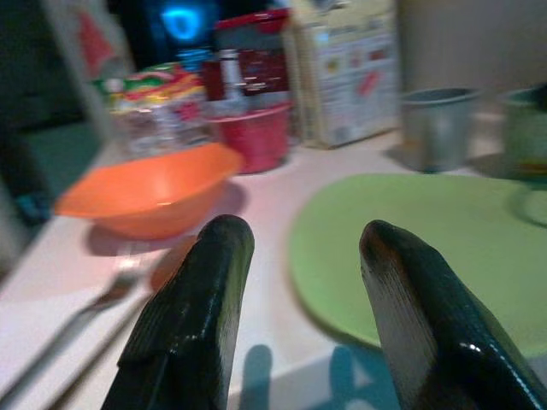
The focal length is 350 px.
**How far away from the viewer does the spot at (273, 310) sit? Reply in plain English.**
22.3 cm.

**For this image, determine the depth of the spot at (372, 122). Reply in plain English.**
53.3 cm.

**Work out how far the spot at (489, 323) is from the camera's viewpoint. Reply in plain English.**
The camera is 6.1 cm from the spot at (489, 323).

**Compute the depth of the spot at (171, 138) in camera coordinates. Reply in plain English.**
The camera is 52.8 cm from the spot at (171, 138).

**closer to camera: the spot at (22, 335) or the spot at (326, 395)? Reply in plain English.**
The spot at (326, 395), it seems.

